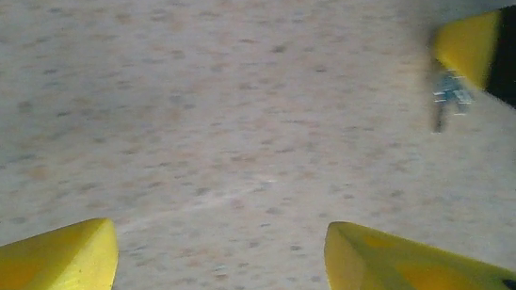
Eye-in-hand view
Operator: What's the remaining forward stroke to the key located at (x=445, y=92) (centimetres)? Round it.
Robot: Looks like 12 cm.
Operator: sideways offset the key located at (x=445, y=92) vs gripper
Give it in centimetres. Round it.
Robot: Roughly 13 cm right.
